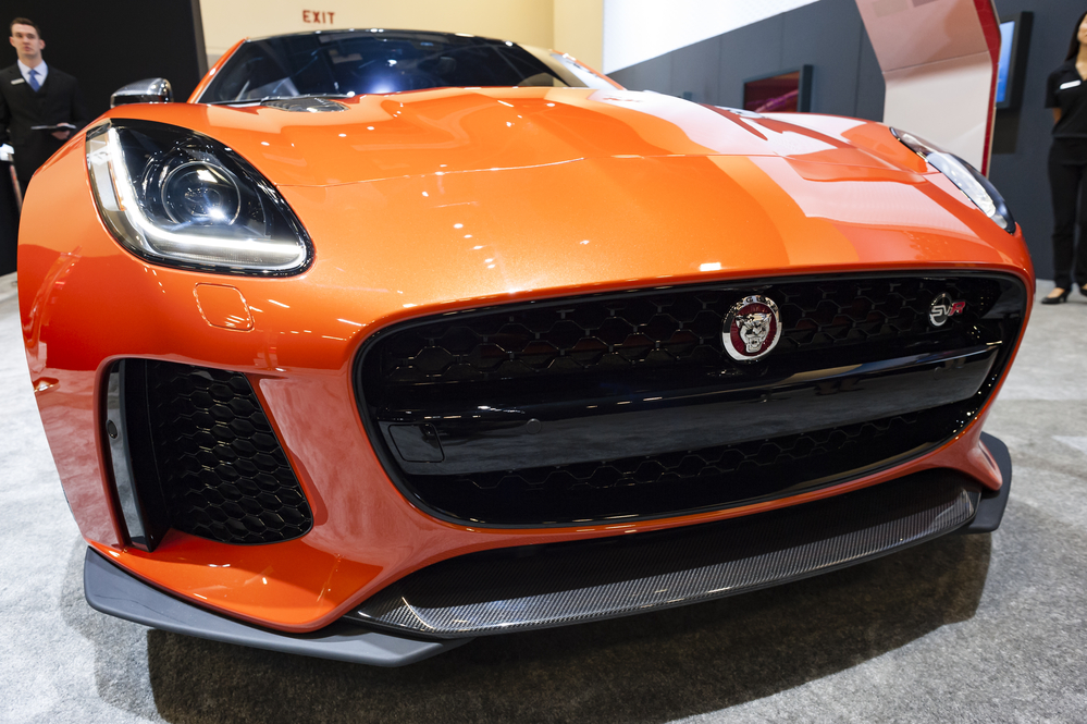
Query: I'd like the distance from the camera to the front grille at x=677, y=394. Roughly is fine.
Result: about 127 cm
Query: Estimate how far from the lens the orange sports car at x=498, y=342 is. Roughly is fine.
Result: about 126 cm
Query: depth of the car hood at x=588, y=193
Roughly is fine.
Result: about 134 cm
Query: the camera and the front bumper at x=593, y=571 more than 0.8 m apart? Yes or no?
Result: yes
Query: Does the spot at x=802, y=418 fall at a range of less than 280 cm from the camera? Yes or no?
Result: yes
